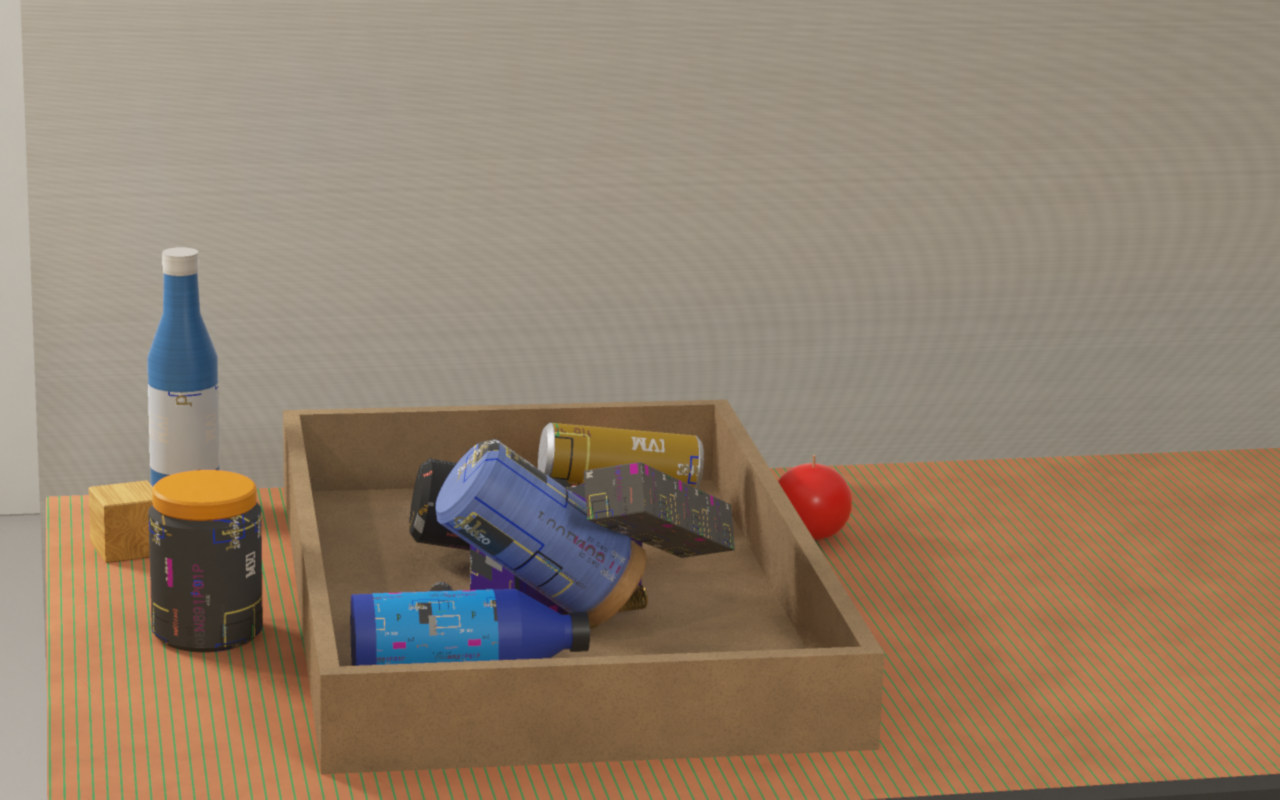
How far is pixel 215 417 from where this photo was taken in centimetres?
250.1

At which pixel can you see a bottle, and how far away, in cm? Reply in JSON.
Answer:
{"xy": [460, 627], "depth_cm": 213.9}

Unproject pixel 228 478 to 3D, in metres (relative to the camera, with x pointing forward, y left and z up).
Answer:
(2.241, 0.318, -0.061)

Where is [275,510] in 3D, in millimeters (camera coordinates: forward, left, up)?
(2534, 319, -97)

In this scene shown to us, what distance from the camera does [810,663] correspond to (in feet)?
6.74

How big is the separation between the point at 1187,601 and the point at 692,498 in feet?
1.48

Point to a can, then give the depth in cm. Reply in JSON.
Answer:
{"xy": [615, 449], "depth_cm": 242.8}

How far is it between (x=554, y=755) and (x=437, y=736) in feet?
0.28

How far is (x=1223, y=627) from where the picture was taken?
232.9 centimetres

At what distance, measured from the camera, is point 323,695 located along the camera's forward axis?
6.573ft

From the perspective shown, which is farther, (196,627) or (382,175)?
(382,175)

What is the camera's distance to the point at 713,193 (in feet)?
9.71

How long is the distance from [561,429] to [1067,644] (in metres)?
0.46

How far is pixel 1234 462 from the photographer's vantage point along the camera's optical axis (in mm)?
2729

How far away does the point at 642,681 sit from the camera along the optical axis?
2.04 metres

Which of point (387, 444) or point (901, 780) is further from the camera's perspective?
point (387, 444)

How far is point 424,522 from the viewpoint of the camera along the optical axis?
236.1cm

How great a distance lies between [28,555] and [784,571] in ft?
7.21

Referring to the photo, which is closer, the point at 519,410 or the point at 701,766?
the point at 701,766
